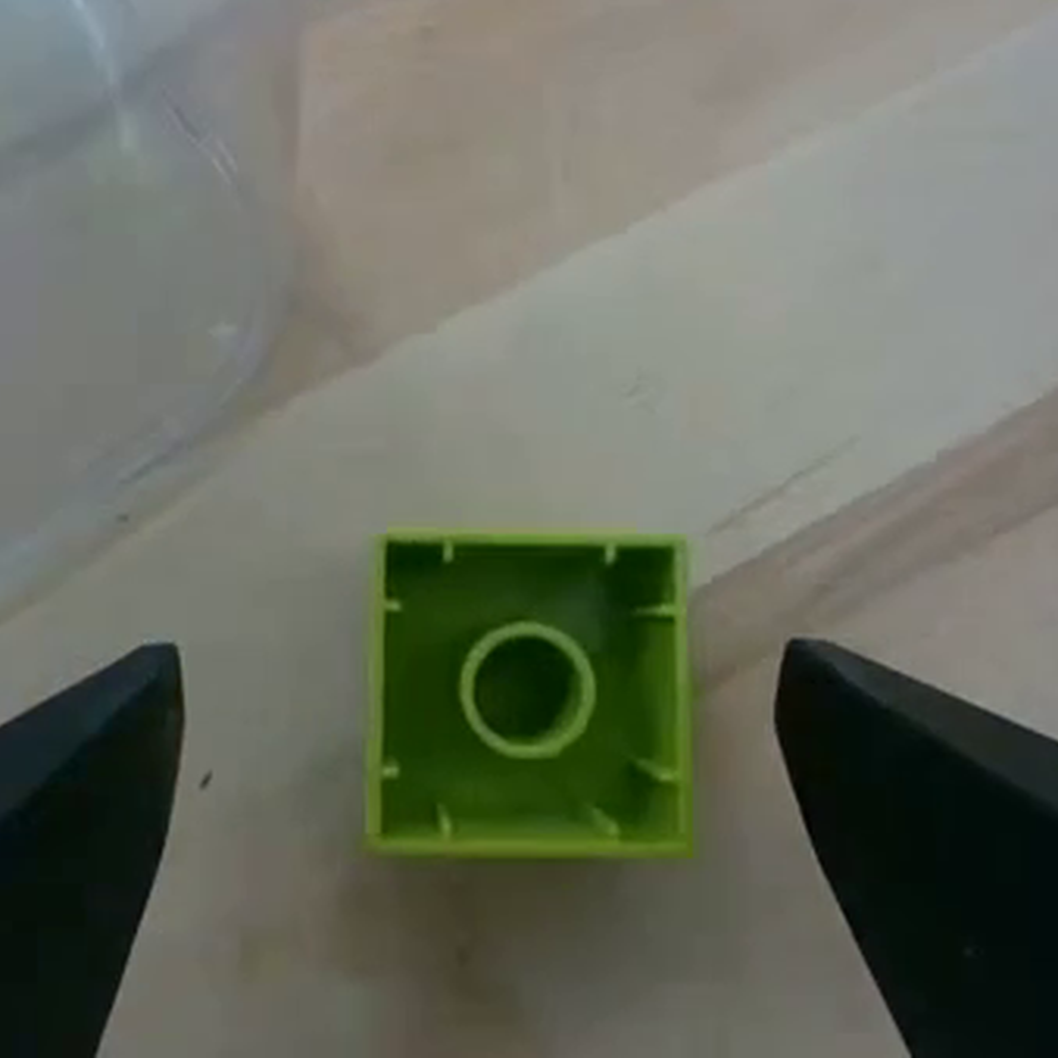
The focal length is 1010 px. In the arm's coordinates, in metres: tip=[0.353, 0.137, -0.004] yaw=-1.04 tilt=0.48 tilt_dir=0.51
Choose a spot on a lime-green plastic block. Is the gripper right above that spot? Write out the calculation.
Lime-green plastic block: pixel (529, 741)
Spot straight below the gripper: (488, 682)
Offset right in the image ≈ 0.004 m
Offset up in the image ≈ -0.006 m
Image right, in the arm's axes = (cos(yaw), sin(yaw)) = (cos(-1.04), sin(-1.04)) = (0.506, -0.862)
Image up, in the arm's axes = (-sin(yaw), cos(yaw)) = (0.862, 0.506)
Move = offset right × image right + offset up × image up = 0.004 × (0.506, -0.862) + (-0.006) × (0.862, 0.506) = (-0.003, -0.006) m
Target = tip + move = (0.353, 0.137) + (-0.003, -0.006) = (0.350, 0.131) m
Length of the move = √((-0.003)² + (-0.006)²) = 0.007 m
Lined up (within 0.02 m)? 0.007 < 0.02, so yes
